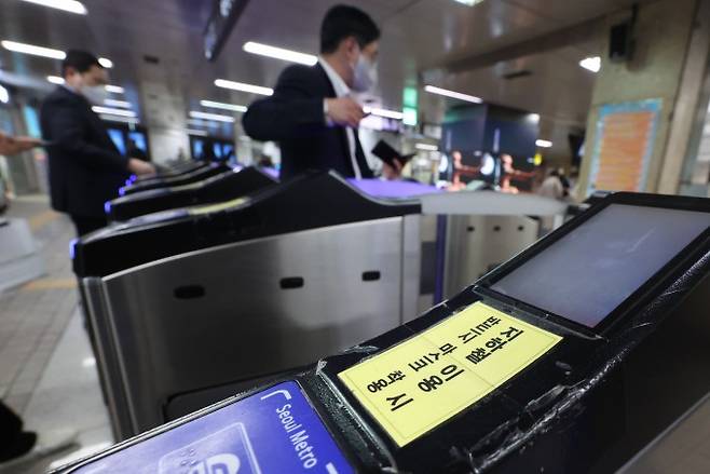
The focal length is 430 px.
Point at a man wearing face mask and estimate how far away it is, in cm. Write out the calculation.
Location: (83, 144)
Opposite edges: (72, 51), (92, 230)
Span in pixels = sqrt((92 - 72)^2 + (230 - 51)^2) = 180 px
Physical span: about 100.2 cm
Distance = focal length * physical span / span in pixels = 430 * 100.2 / 180 = 239.4 cm
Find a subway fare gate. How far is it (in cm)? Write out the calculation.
Location: (190, 194)
Opposite edges: (106, 212), (272, 177)
Span in pixels = sqrt((272 - 106)^2 + (212 - 177)^2) = 170 px
Physical span: about 81.3 cm
Distance = focal length * physical span / span in pixels = 430 * 81.3 / 170 = 205.6 cm
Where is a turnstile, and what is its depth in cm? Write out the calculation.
Location: (242, 290)
Opposite edges: (96, 336), (417, 235)
Span in pixels = sqrt((417 - 96)^2 + (336 - 235)^2) = 337 px
Physical span: about 102.0 cm
Distance = focal length * physical span / span in pixels = 430 * 102.0 / 337 = 130.1 cm
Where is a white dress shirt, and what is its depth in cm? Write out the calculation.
Location: (342, 93)
Opposite edges: (322, 57), (360, 177)
Span in pixels = sqrt((360 - 322)^2 + (177 - 57)^2) = 126 px
Physical span: about 51.2 cm
Distance = focal length * physical span / span in pixels = 430 * 51.2 / 126 = 174.7 cm
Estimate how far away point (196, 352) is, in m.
1.291
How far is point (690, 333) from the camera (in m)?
0.650
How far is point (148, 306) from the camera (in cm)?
120.9
